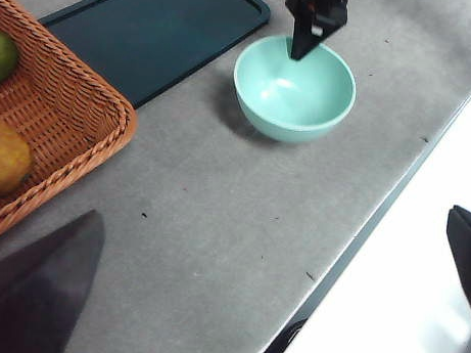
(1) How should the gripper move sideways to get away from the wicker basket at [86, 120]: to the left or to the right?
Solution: right
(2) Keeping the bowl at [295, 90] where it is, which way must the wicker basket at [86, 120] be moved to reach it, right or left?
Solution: right
